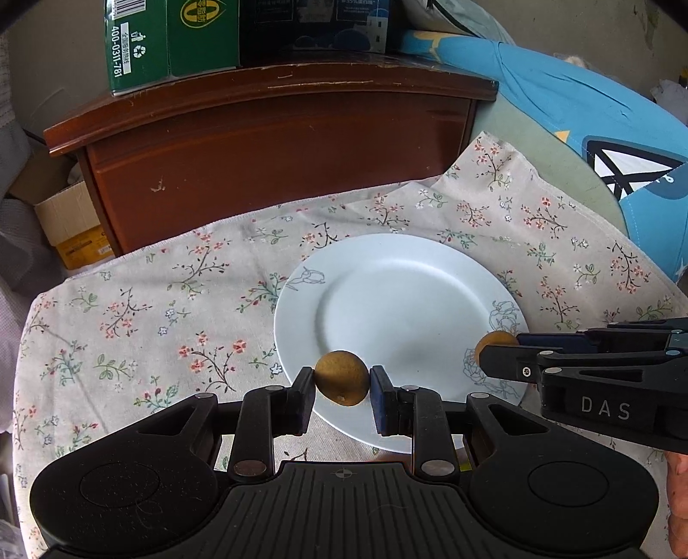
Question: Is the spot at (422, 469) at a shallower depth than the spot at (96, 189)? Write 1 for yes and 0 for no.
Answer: 1

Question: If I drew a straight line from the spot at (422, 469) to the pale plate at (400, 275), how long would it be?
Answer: 0.234 m

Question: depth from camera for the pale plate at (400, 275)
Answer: 0.286 m

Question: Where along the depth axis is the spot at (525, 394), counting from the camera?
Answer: 0.211 m

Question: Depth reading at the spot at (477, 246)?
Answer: 0.322 m

